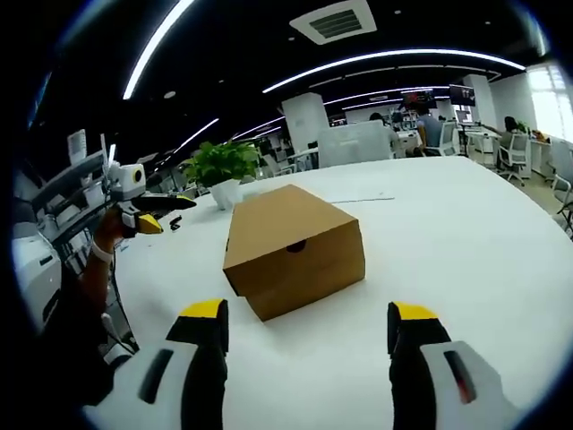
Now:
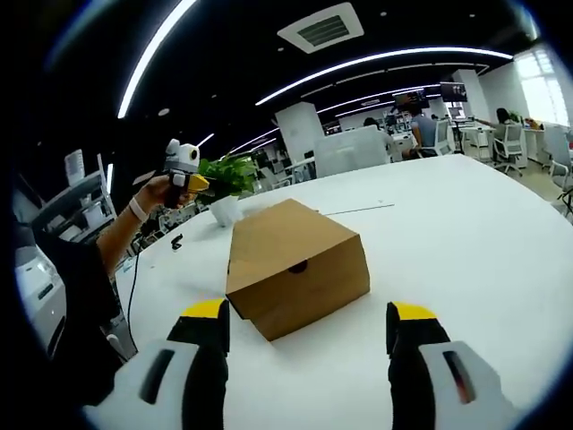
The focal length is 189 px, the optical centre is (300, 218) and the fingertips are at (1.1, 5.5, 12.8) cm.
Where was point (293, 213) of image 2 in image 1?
[293, 197]
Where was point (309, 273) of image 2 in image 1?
[306, 254]
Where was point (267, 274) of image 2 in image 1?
[264, 251]
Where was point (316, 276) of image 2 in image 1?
[313, 257]
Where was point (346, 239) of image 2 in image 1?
[344, 223]
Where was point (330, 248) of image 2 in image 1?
[329, 230]
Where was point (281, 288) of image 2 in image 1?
[278, 267]
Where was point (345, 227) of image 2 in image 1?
[344, 212]
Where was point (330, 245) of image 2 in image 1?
[329, 228]
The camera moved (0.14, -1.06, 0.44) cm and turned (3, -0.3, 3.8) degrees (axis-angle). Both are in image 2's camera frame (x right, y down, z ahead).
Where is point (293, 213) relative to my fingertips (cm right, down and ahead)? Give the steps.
Same point in image 1: (293, 197)
Lens distortion: small
With the camera's turn undone = (293, 197) rotated by (-3, 0.3, -3.8) degrees = (293, 207)
Disparity in y = 207 - 213 = -6 px, too small to triangulate
Depth: about 35.9 cm
Right of the camera = (x - centre x) * depth / focal length = (293 - 300) * 35.9 / 189 = -1.3 cm
Down from the camera = (y - centre y) * depth / focal length = (213 - 218) * 35.9 / 189 = -0.9 cm
From the fingertips = (right, down, depth) - fingertips = (-1.3, -0.9, 35.9) - (1.1, 5.5, 12.8) = (-2.4, -6.4, 23.1) cm
Between the fingers? no
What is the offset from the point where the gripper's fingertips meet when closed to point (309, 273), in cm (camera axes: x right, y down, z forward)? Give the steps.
Same point in image 1: (306, 254)
Lens distortion: small
With the camera's turn undone = (306, 254) rotated by (-3, 0.3, -3.8) degrees = (310, 264)
Disparity in y = 264 - 273 = -9 px, too small to triangulate
Depth: about 19.8 cm
Right of the camera: about 1.0 cm
Down from the camera: about 6.0 cm
From the fingertips = (right, down, depth) - fingertips = (1.0, 6.0, 19.8) - (1.1, 5.5, 12.8) = (-0.1, 0.5, 7.0) cm
Between the fingers? no
